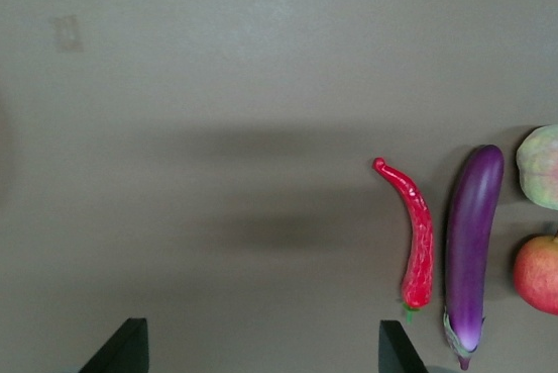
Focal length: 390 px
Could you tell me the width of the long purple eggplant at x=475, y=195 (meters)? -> Roughly 0.037m.
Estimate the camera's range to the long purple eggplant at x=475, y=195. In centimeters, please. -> Roughly 35.8cm.
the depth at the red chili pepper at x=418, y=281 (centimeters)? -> Roughly 38.8cm.
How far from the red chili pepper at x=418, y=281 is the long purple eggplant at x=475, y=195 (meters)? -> Roughly 0.101m.
